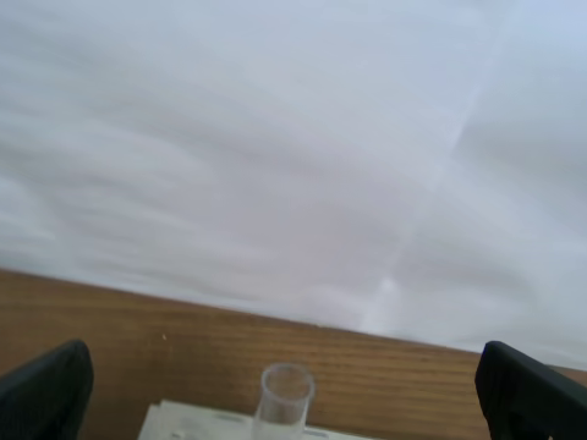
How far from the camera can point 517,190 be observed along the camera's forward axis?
259 millimetres

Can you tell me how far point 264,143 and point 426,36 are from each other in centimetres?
10.6

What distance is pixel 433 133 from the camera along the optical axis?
0.239 m

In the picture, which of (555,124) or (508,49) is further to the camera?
(555,124)

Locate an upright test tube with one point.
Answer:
(284, 394)

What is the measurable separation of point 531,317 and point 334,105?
233mm

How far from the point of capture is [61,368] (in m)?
0.087

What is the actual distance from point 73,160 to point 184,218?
0.078 meters

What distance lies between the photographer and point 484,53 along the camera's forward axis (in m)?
0.216

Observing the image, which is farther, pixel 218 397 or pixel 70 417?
pixel 218 397

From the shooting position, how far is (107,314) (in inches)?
11.07

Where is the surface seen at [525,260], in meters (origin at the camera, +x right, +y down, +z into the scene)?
(0.166, 0.029, 0.288)

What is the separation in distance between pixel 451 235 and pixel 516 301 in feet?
0.284

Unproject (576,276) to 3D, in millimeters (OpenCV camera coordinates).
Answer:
(210, 42, 298)

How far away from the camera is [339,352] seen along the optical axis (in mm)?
300

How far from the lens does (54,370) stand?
0.084 m

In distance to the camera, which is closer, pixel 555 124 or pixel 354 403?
pixel 555 124

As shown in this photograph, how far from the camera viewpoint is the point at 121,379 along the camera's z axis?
24.4 cm
